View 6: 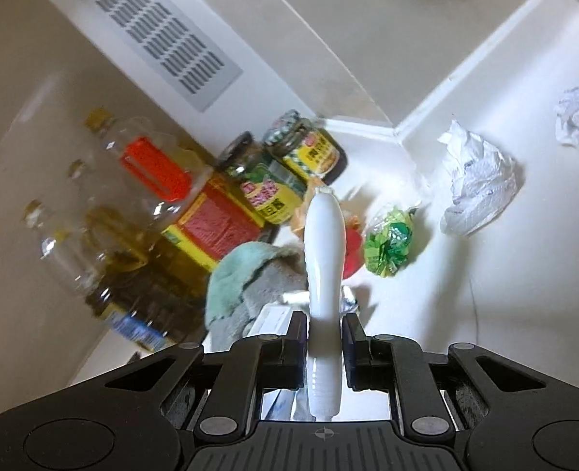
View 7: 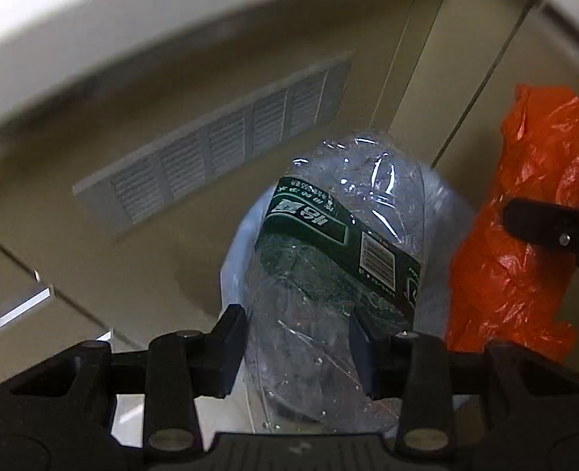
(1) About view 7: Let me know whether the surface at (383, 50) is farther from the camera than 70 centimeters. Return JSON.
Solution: {"estimate": false}
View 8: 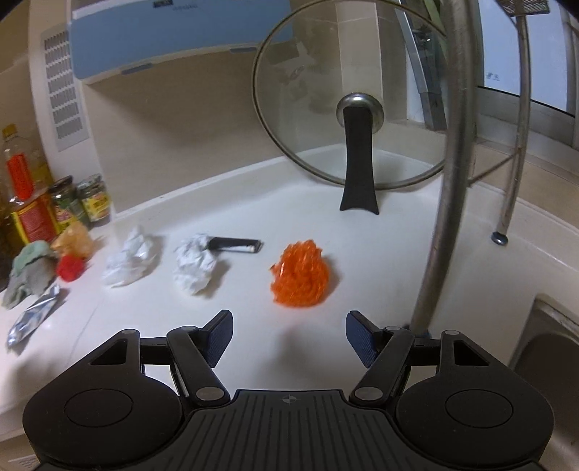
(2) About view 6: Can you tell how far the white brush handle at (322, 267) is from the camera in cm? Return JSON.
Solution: {"estimate_cm": 12.3}
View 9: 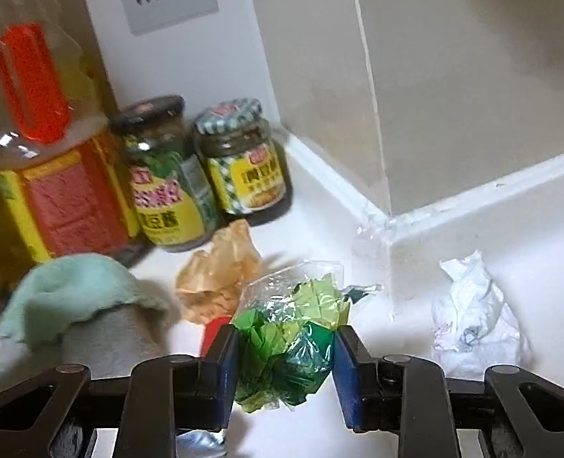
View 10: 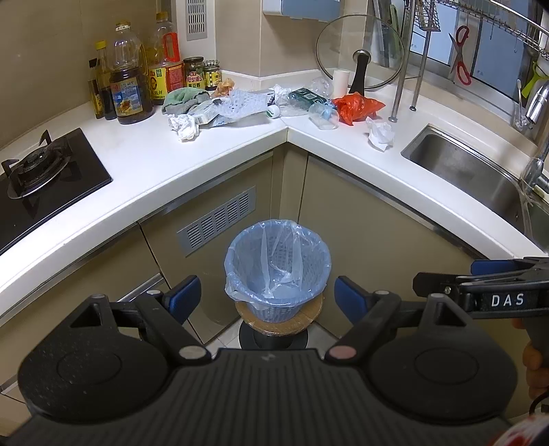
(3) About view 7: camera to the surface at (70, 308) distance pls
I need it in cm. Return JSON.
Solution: {"estimate_cm": 37.3}
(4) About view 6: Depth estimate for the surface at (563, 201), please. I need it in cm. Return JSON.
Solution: {"estimate_cm": 18.5}
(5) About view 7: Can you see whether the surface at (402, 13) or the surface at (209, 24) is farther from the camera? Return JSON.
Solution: {"estimate": "surface at (402, 13)"}
